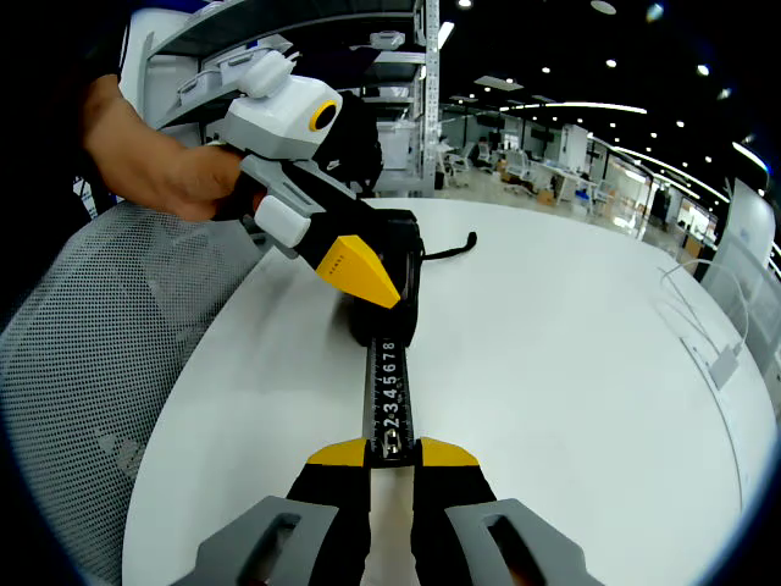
1. Set the gripper width for the tape measure at (392, 442): how wide is it?
A) 0.02 m
B) 0.04 m
A) 0.02 m
